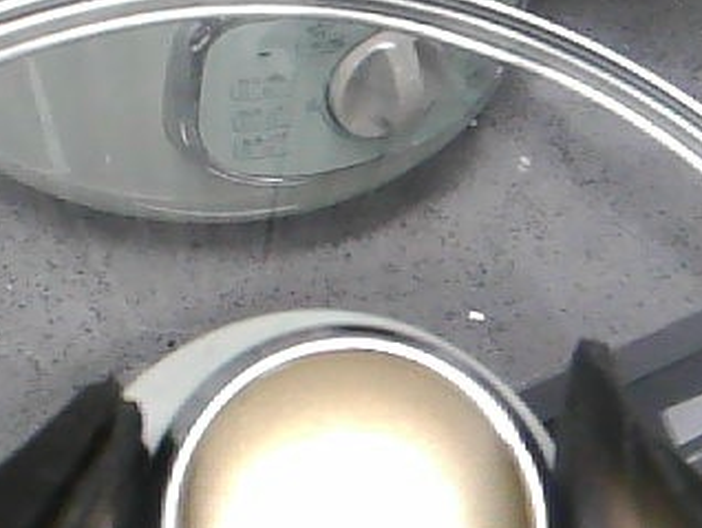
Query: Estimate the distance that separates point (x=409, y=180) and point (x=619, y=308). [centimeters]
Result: 9.2 centimeters.
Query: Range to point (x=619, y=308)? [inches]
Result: 15.1 inches.
